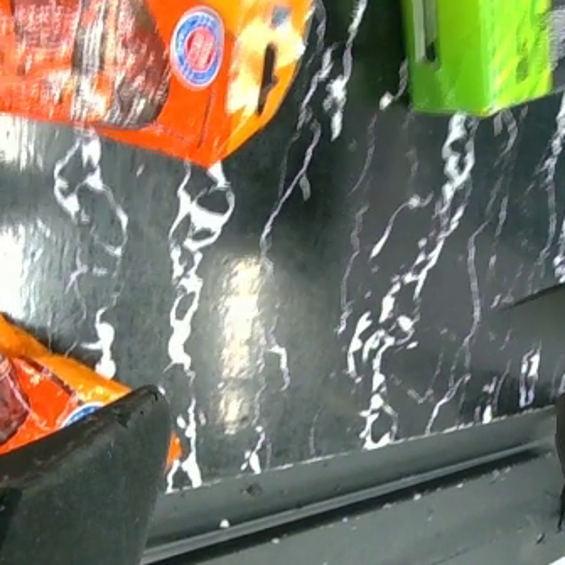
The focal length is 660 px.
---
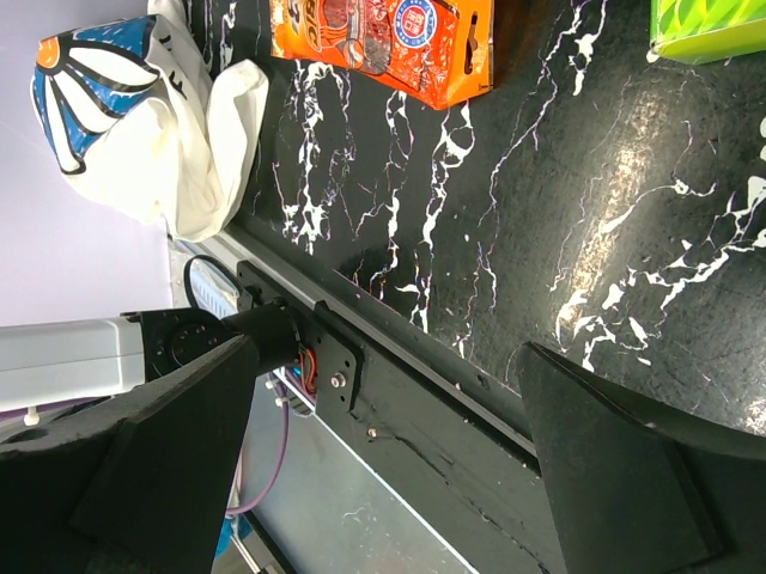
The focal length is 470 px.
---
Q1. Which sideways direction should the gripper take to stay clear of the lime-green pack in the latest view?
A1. left

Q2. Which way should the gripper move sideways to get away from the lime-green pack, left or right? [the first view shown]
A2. left

